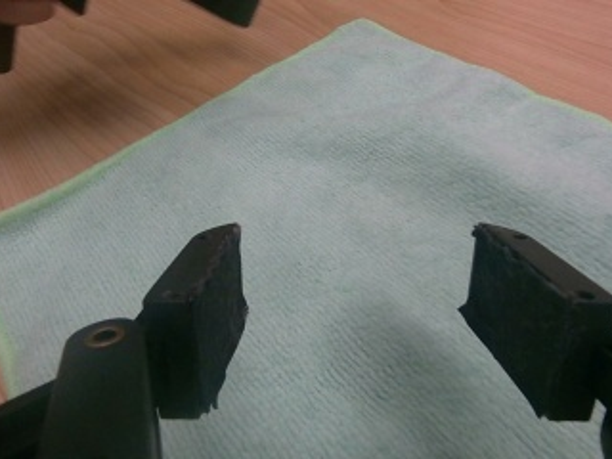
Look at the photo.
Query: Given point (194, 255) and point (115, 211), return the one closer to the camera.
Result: point (194, 255)
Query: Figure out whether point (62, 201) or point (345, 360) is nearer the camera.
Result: point (345, 360)
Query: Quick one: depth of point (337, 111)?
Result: around 8.3 inches
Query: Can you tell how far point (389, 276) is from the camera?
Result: around 5.9 inches
